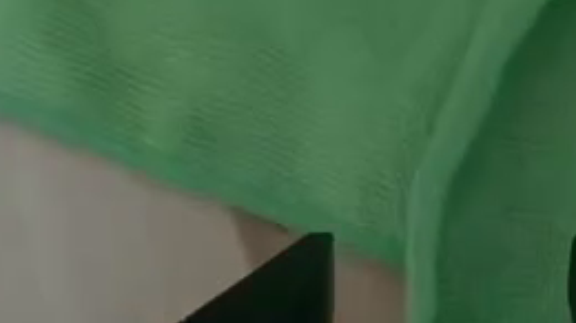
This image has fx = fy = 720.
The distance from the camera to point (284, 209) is 0.15 m.
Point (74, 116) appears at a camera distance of 0.17 m.
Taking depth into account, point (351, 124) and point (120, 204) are 0.05 m apart.
